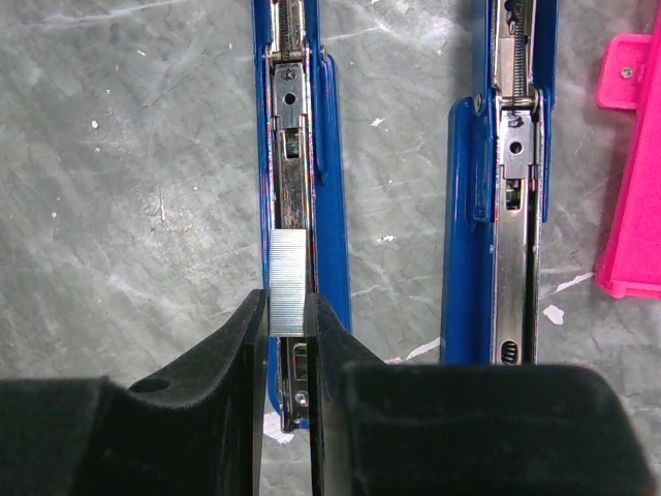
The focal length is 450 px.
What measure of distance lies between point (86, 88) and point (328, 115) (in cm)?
10.7

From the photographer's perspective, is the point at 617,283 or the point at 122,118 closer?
the point at 617,283

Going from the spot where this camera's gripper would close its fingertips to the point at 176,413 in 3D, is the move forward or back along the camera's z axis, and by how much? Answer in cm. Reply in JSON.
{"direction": "back", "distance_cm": 10.5}

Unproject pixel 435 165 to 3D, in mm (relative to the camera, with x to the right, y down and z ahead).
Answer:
(42, -33, 181)

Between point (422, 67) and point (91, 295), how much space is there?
172 millimetres

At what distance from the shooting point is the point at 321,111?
170 mm

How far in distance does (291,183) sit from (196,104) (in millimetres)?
59

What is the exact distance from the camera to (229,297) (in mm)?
192

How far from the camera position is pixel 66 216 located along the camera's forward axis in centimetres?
19.3

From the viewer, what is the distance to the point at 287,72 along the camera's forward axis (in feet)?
0.519

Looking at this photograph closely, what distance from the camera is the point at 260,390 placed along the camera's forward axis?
10.9 cm

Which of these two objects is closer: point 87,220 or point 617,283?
point 617,283

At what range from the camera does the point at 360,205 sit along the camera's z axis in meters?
0.185

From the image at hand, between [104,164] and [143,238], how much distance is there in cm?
3.6

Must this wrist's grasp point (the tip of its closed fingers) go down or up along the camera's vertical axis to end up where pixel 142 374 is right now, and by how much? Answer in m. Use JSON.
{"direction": "down", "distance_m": 0.039}

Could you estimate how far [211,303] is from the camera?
19.3 centimetres

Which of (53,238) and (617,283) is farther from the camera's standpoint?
(53,238)

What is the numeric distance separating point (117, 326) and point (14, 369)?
57mm

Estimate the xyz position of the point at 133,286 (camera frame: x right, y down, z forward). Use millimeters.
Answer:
(-87, 17, 194)

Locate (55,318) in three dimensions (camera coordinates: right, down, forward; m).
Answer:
(-0.126, 0.032, 0.198)

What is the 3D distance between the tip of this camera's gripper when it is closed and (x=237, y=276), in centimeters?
5.0

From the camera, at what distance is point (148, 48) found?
183 millimetres

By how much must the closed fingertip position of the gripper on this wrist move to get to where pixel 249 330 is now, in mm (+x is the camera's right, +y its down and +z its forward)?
(-6, 1, -44)

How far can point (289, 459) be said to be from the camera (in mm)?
198
